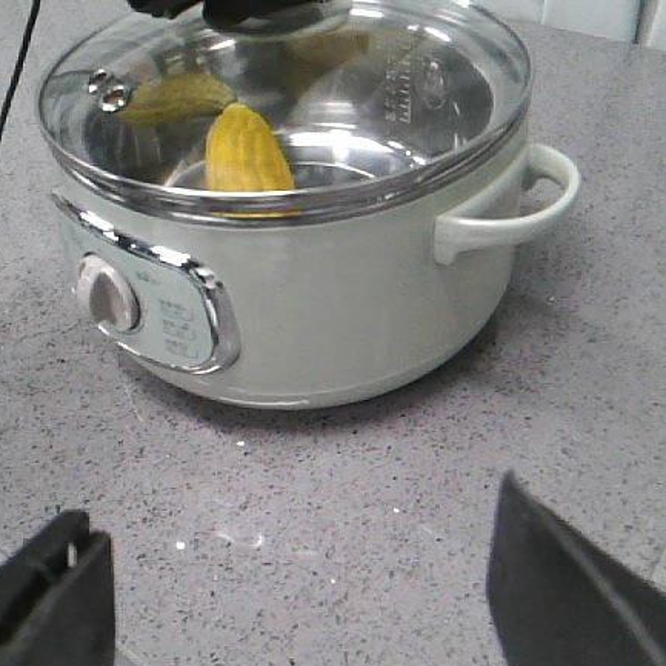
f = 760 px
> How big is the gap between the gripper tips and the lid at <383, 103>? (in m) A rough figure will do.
0.39
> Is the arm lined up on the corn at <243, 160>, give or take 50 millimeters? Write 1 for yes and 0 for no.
1
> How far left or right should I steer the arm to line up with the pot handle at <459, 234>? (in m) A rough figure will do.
right 0.07
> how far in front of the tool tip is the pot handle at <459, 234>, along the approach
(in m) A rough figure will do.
0.21
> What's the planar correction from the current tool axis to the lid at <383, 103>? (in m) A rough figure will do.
right 0.06, up 0.05
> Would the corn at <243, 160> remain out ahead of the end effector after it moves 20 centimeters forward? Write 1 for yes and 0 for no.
1
